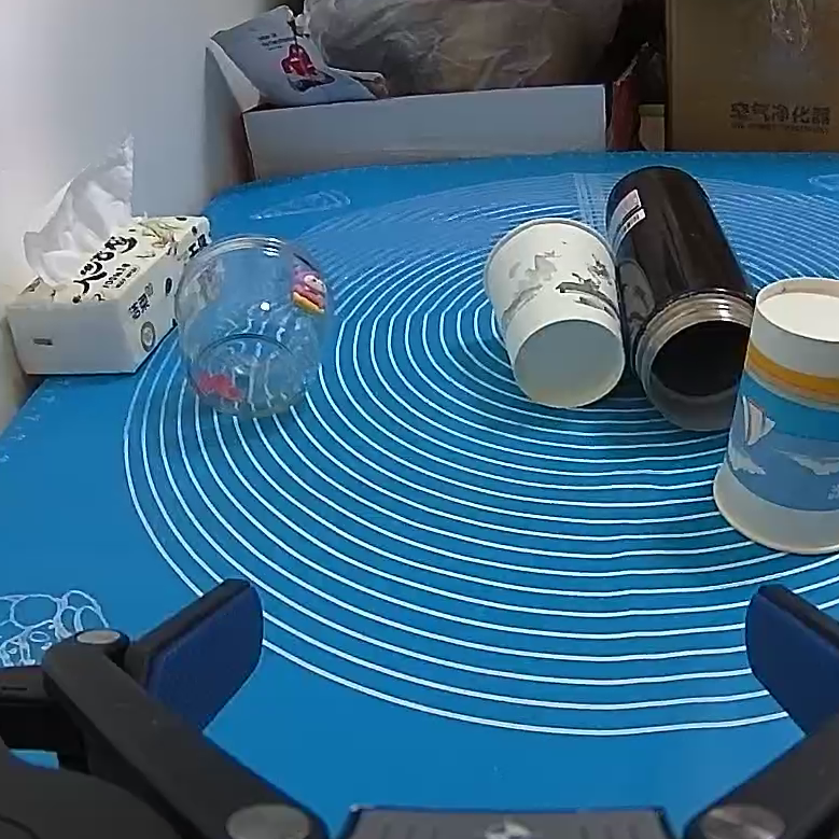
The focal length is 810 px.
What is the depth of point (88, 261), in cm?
42.7
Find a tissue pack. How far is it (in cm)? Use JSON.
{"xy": [98, 322], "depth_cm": 40.8}
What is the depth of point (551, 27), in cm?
73.0
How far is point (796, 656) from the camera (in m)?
0.12
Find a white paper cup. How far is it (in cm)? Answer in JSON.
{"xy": [798, 477], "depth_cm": 26.8}
